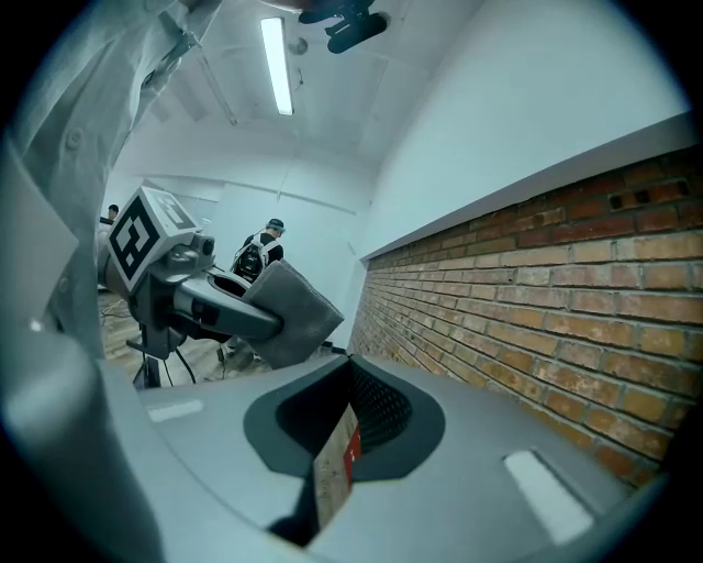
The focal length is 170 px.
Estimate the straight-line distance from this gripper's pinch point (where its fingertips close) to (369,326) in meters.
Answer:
1.597

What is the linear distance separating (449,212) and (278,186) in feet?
8.490

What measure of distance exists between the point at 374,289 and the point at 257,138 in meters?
3.330

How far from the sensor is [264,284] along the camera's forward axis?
161 mm

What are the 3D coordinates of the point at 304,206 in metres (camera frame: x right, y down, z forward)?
(-0.718, -1.088, 2.386)

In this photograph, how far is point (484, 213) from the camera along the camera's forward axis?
51.4 cm

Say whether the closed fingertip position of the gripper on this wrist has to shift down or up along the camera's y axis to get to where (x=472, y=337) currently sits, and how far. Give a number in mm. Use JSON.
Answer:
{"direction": "down", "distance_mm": 165}

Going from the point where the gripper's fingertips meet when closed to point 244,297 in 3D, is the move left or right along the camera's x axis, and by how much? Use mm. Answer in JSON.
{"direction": "left", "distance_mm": 106}

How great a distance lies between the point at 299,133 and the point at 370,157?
1.296 meters

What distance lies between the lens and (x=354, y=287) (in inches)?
93.00

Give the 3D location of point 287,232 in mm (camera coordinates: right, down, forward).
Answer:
(-956, -660, 2330)

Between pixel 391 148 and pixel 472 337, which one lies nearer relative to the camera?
pixel 472 337

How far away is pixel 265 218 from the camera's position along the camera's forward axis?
7.492 feet

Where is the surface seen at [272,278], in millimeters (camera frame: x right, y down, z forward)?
(-82, 2, 164)

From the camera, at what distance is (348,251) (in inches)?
96.28

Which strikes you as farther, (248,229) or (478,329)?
(248,229)

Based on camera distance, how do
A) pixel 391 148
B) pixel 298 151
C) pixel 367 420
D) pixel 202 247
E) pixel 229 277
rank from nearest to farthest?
pixel 367 420
pixel 202 247
pixel 229 277
pixel 391 148
pixel 298 151

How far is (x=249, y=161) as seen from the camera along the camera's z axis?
222.7 centimetres

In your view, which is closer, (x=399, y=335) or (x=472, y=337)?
(x=472, y=337)

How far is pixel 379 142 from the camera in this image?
215.2cm

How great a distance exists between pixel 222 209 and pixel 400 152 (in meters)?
2.719

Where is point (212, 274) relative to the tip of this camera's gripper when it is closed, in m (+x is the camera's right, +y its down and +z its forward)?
(-0.147, -0.056, 0.045)

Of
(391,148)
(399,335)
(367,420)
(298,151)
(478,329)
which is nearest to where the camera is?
(367,420)

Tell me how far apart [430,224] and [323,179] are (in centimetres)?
228.6

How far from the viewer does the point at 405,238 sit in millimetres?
1045

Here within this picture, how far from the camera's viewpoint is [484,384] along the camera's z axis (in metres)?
0.388

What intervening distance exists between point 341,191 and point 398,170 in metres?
1.212
